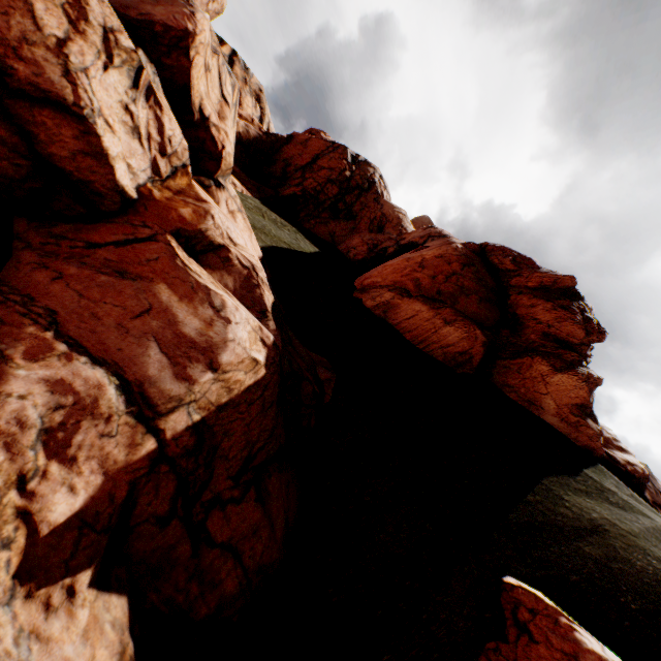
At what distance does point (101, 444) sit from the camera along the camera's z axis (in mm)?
5293

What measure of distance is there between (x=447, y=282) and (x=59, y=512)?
17.0 m

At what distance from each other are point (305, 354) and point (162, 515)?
6.97 metres

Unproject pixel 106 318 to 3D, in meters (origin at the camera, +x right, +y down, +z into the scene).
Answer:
(-4.35, -0.23, 6.43)

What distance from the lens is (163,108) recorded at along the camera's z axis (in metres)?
9.41

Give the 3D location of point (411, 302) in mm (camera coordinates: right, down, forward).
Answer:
(4193, -1469, 17094)

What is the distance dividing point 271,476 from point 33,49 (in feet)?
34.1

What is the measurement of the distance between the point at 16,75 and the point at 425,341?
15.9 meters

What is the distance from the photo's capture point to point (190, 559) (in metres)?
5.95

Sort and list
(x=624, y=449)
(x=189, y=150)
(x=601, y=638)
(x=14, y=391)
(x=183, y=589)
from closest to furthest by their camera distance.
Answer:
1. (x=14, y=391)
2. (x=183, y=589)
3. (x=601, y=638)
4. (x=189, y=150)
5. (x=624, y=449)

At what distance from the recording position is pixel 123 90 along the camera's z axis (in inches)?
324

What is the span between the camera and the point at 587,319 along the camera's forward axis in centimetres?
1667

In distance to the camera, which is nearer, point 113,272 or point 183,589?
point 183,589

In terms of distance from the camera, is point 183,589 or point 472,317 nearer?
point 183,589

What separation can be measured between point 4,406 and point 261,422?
457cm

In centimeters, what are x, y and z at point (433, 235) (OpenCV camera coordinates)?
(746, -686, 2400)

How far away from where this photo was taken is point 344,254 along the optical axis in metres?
28.0

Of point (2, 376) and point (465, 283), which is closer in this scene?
point (2, 376)

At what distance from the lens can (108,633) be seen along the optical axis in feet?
14.8

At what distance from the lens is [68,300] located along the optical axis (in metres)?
6.38

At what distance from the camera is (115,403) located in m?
5.58

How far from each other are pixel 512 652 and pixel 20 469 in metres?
9.39

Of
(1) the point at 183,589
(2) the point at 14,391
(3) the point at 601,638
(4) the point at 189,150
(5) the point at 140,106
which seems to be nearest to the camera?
(2) the point at 14,391
